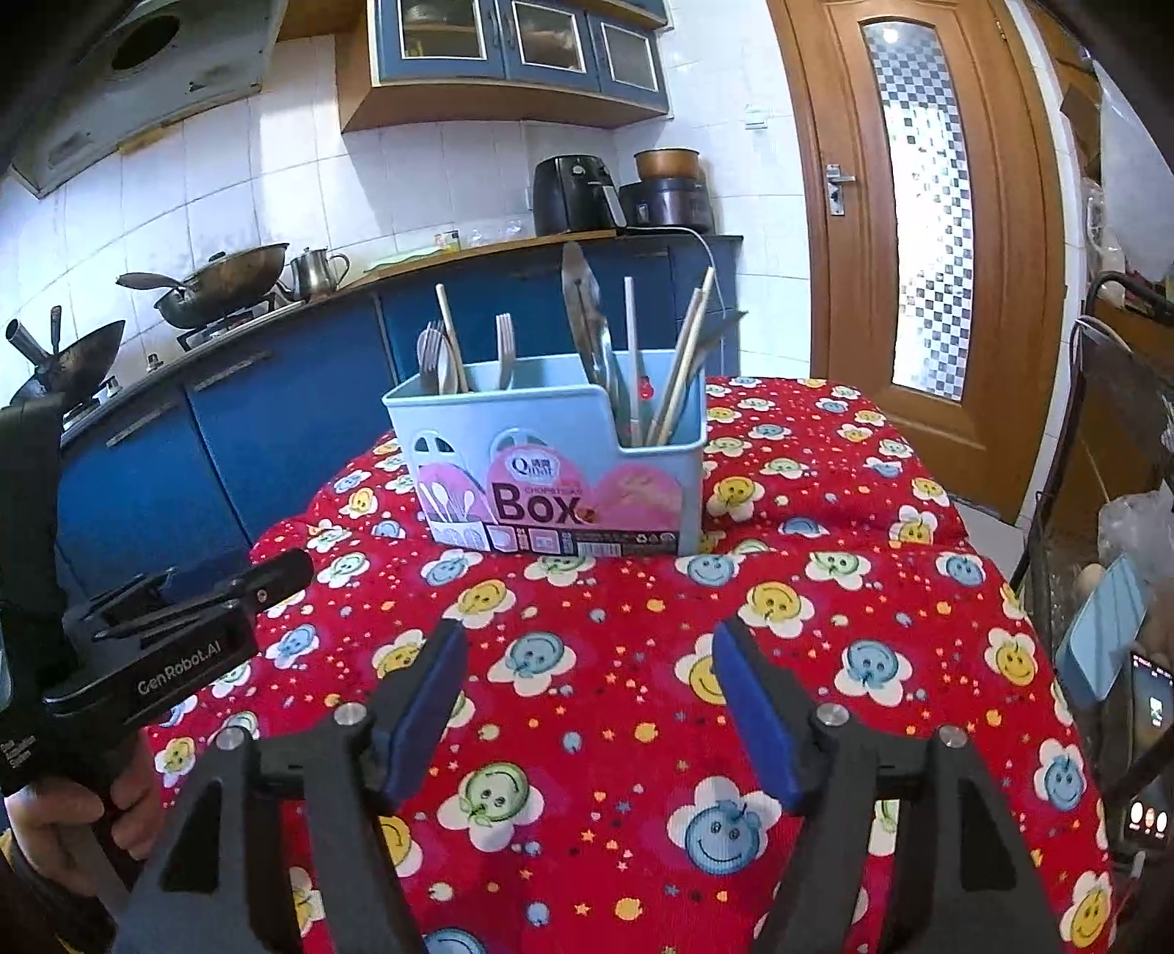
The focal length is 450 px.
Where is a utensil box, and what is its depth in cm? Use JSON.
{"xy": [527, 468], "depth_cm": 24.6}
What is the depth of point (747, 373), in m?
1.582
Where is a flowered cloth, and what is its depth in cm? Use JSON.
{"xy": [593, 809], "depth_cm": 13.9}
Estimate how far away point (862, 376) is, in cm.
125.2
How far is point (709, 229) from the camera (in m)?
1.284
